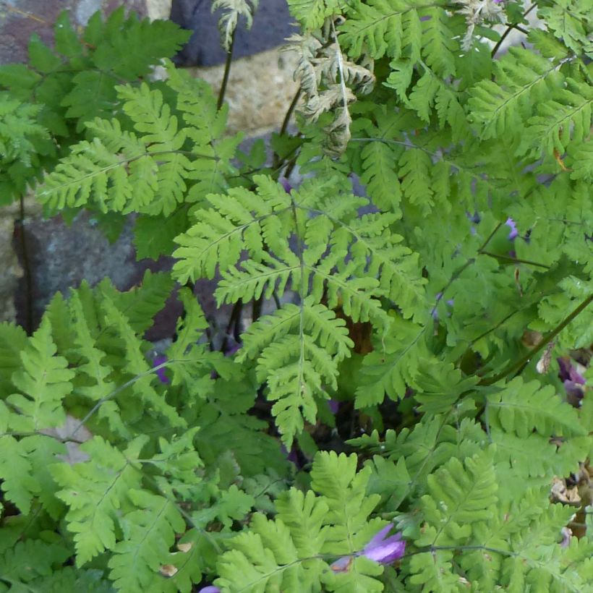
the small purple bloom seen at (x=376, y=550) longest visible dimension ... 4.7 cm
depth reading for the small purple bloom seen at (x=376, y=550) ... 57.2 cm
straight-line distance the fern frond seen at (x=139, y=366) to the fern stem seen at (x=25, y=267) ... 20.7 cm
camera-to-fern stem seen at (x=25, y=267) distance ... 74.9 cm
